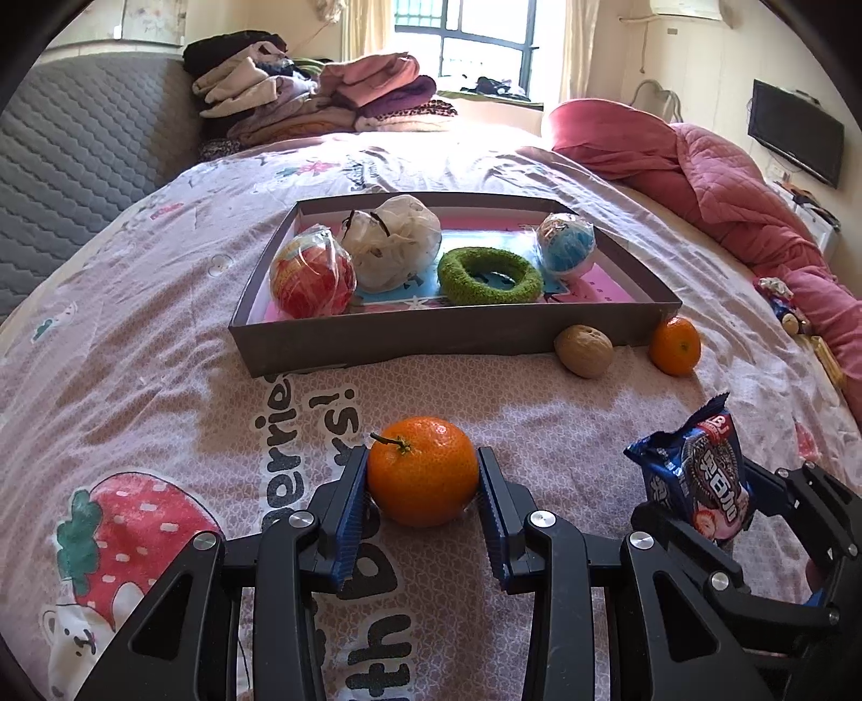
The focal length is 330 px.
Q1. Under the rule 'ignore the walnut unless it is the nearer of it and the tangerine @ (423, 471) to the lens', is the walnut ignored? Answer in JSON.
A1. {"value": "yes"}

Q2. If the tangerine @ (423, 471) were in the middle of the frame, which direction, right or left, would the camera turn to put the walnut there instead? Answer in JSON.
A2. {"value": "right"}

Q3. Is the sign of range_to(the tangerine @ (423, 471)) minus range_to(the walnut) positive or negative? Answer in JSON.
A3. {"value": "negative"}

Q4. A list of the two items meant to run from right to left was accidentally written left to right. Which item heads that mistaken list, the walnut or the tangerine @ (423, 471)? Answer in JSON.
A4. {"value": "the tangerine"}

